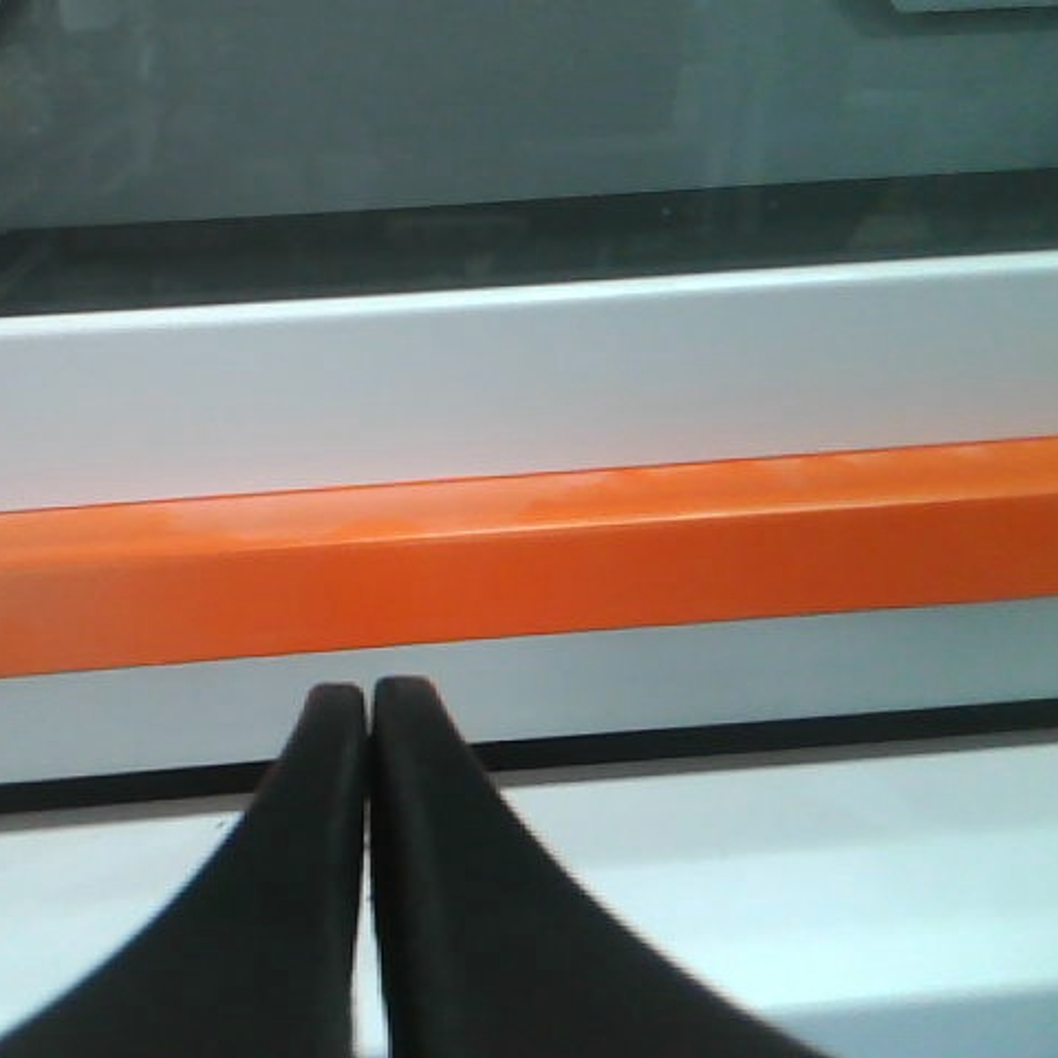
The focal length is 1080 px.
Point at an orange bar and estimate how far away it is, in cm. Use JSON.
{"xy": [395, 563], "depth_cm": 19.2}
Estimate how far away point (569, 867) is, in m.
0.215
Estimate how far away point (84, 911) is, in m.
0.211
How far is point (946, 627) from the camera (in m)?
0.227
